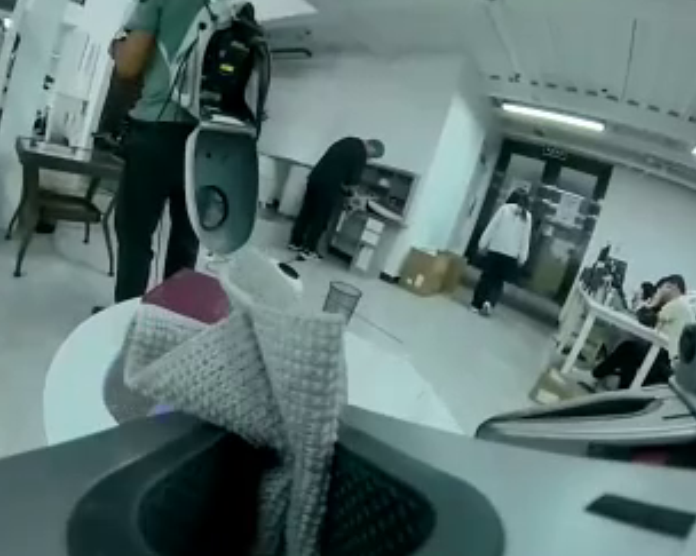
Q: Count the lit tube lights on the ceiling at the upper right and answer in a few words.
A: One light
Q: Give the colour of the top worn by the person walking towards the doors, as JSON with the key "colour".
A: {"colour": "white"}
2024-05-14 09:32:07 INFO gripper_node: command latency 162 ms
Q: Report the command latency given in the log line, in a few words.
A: 162 ms
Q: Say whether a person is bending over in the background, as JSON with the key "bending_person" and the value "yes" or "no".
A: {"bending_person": "yes"}
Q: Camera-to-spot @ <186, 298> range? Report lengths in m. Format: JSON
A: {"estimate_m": 0.41}
